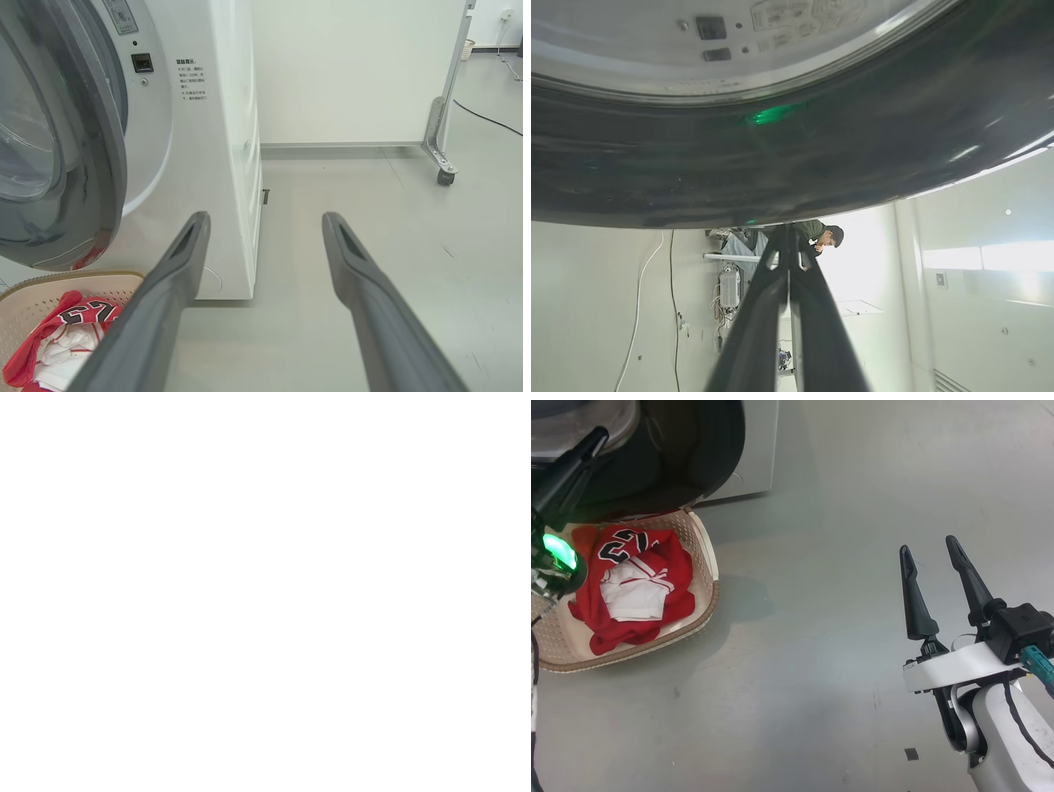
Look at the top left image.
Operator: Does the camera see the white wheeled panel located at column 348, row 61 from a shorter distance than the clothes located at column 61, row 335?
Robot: No.
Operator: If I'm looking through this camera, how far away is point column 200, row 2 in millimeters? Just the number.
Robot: 293
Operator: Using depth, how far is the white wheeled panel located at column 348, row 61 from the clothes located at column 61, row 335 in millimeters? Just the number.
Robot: 938
